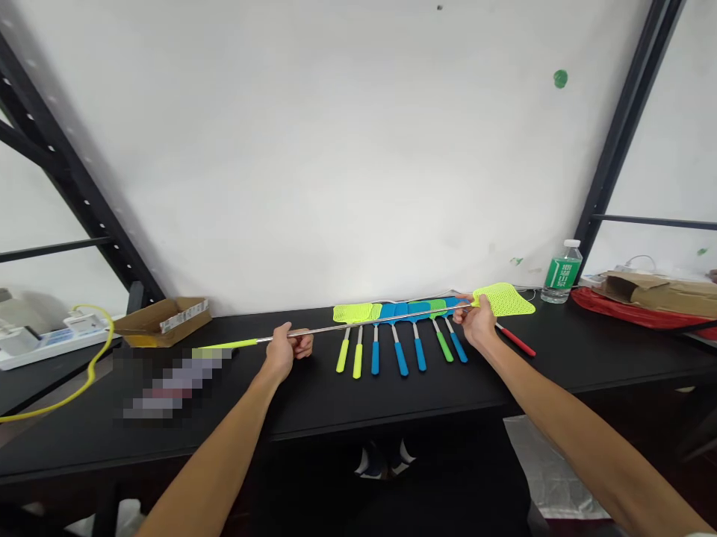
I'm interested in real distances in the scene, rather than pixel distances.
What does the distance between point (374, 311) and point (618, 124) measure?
2.659 ft

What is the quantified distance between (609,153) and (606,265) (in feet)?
1.776

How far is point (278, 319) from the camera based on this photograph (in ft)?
2.229

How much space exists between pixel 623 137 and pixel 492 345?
0.683 m

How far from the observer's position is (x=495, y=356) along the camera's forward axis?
1.164ft

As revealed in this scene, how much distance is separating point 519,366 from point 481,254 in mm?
422

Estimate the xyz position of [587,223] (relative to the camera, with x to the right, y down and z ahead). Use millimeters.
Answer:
(634, -166, 560)

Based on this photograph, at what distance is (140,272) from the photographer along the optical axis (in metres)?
0.655

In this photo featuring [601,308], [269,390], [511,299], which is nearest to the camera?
[269,390]

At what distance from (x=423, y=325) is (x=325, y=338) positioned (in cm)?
22.4

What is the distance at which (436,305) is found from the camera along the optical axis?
61.8cm

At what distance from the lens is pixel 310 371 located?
445 mm

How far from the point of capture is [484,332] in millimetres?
389

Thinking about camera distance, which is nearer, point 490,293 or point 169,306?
point 490,293

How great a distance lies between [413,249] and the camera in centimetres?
64.1

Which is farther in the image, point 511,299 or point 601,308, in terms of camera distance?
point 601,308

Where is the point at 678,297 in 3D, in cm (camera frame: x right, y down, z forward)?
(66.2, 8.1, 38.4)

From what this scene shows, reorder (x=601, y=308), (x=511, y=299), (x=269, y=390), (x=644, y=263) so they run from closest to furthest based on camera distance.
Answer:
(x=269, y=390)
(x=511, y=299)
(x=601, y=308)
(x=644, y=263)

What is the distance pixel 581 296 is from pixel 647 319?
0.140m

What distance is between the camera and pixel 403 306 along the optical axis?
64.1cm

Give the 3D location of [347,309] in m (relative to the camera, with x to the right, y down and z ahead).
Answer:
(-0.024, 0.150, 0.670)

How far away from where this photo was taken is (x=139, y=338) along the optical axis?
0.591 metres

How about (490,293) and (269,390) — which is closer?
(269,390)
